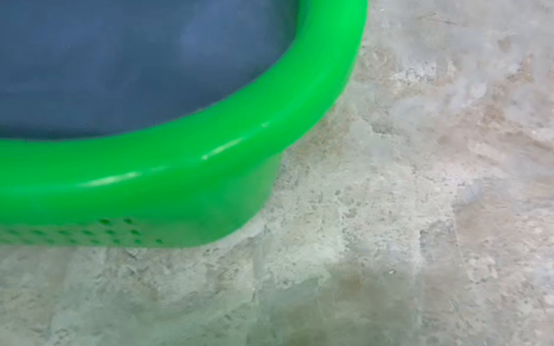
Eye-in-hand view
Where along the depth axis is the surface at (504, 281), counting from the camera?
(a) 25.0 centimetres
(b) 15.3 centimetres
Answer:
b
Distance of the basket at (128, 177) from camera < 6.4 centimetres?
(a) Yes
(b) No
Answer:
b
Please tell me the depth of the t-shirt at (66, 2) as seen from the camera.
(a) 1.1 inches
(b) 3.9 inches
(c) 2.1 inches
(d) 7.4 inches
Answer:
d
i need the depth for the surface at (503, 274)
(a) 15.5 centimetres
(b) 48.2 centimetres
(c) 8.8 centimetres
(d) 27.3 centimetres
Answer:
a
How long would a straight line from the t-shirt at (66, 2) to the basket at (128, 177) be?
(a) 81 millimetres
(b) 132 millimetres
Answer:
b
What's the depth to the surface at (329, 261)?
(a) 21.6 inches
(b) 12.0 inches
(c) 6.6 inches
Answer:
c
